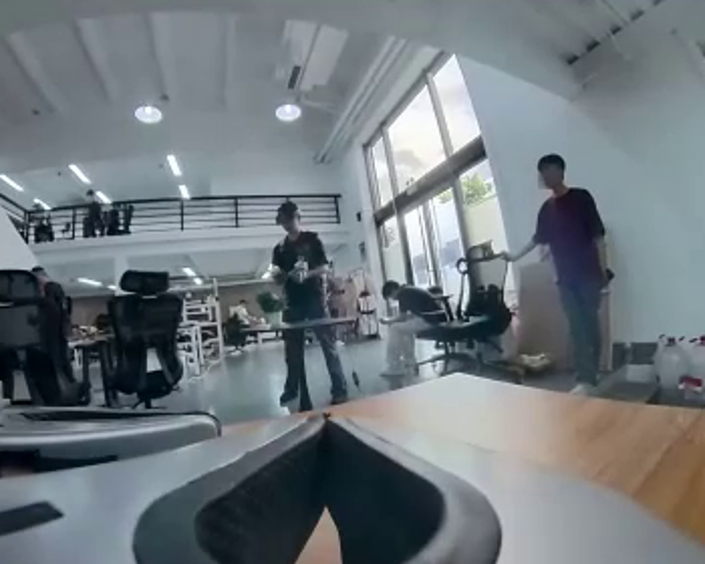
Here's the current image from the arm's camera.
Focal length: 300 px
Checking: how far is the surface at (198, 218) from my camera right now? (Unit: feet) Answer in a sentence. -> Its depth is about 19 feet.
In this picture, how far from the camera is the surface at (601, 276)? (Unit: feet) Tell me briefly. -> Estimated at 6 feet.
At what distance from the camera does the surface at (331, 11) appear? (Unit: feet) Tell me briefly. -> Approximately 4 feet.
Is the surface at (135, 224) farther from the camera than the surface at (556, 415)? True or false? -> true
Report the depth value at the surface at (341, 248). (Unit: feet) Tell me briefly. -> 21 feet or so.
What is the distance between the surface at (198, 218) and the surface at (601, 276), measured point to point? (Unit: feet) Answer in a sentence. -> The distance is about 22 feet.
